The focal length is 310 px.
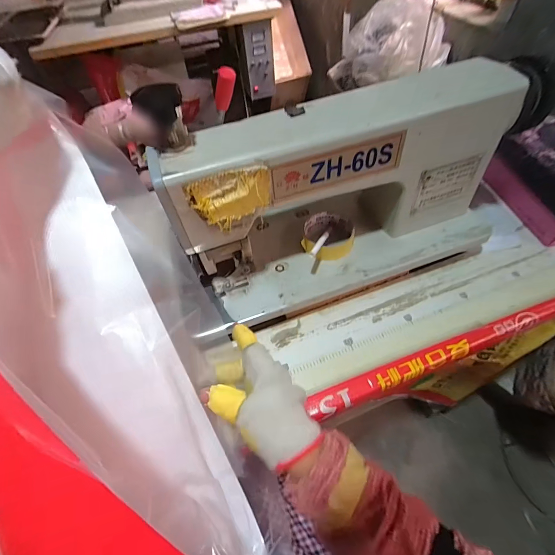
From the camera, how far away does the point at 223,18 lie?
150.6 centimetres

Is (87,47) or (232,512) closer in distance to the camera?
(232,512)

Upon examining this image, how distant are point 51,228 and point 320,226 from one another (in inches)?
14.55

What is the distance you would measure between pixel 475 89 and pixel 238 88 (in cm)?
187.6

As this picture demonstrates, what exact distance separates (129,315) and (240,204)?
160 mm

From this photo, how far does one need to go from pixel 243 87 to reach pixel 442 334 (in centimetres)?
192.1

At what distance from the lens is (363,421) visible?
3.738 feet

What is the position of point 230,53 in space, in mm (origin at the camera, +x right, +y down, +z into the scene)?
(-260, -1253, 1708)

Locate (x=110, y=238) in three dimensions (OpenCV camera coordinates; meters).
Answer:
(-0.154, -0.036, 0.284)

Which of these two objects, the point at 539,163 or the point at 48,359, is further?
the point at 539,163

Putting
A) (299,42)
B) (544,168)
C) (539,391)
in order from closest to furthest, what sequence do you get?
1. (544,168)
2. (539,391)
3. (299,42)

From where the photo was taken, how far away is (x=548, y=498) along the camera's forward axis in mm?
901

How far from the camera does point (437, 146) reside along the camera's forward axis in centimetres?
38.3

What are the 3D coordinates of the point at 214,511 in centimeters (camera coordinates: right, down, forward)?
(-6.1, 22.5, 30.1)

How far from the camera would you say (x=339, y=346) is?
45.2 centimetres

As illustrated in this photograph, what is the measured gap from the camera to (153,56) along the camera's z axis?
1682 millimetres

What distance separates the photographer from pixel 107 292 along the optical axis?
0.275m

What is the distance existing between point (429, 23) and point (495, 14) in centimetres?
19.6

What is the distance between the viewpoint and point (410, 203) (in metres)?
0.452

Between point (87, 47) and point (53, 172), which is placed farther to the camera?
point (87, 47)

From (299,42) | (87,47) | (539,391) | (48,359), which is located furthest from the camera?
(299,42)

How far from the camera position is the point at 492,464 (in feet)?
3.110

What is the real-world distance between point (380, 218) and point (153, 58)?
1.841 metres
